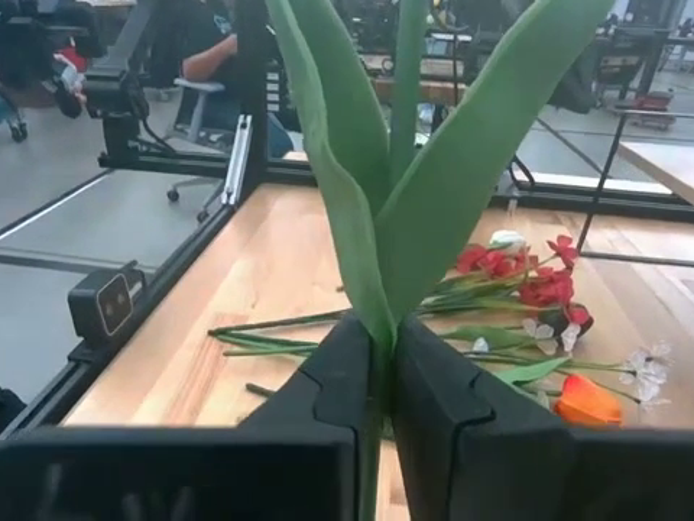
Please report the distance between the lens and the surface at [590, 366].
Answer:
Around 38.3 cm.
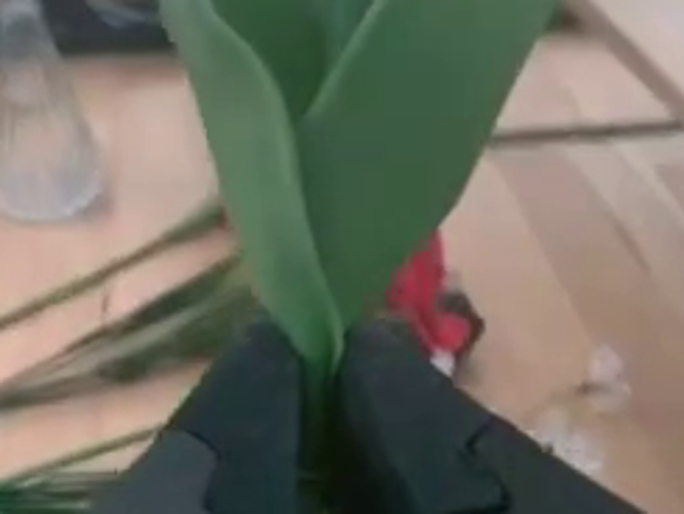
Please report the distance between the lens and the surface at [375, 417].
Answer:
Around 7.9 cm.
